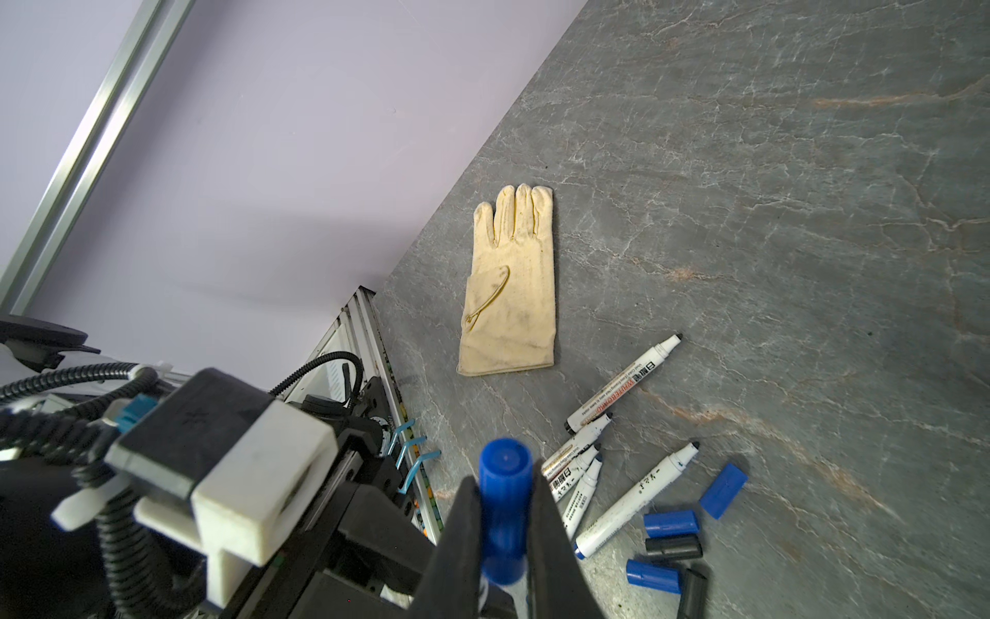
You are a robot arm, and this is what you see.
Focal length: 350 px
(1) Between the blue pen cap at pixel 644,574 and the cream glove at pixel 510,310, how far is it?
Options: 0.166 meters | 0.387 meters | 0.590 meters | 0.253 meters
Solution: 0.253 meters
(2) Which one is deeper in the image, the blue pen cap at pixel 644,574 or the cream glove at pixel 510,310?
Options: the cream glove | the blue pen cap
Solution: the cream glove
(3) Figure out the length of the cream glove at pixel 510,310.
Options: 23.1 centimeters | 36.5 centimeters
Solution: 23.1 centimeters
